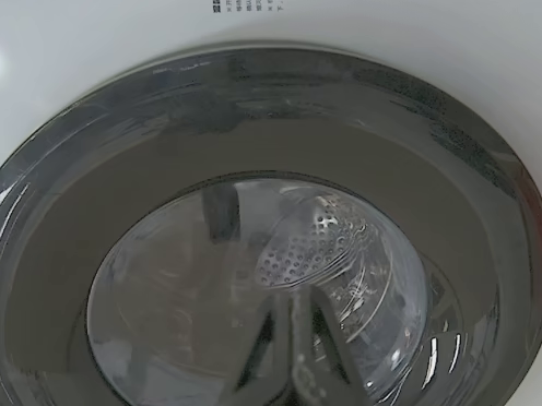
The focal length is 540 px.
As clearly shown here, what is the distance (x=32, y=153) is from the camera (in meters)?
0.346

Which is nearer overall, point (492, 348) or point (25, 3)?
point (25, 3)

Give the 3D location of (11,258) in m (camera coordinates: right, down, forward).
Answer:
(-0.184, 0.040, 0.386)

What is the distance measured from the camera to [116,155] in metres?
0.347

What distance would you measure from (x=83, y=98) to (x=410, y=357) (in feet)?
1.204

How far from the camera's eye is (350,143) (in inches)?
13.50

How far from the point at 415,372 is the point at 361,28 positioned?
32.8 centimetres

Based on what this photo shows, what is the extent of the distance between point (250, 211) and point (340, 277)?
0.364 feet

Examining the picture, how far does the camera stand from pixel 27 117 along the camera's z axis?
1.229 feet

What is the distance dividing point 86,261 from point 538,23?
1.198ft

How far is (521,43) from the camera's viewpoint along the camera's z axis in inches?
14.34

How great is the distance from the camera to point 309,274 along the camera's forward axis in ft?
1.532

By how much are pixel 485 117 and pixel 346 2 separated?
0.435 feet

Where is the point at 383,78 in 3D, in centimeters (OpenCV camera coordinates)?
(6.9, -7.7, 32.7)

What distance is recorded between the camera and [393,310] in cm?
48.6

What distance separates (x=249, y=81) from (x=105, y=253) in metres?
0.180

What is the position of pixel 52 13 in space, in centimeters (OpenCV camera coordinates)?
(-13.8, -12.0, 34.4)

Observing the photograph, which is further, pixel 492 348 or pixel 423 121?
pixel 492 348

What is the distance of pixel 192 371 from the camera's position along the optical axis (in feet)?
1.692

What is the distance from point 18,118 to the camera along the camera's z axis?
375 millimetres
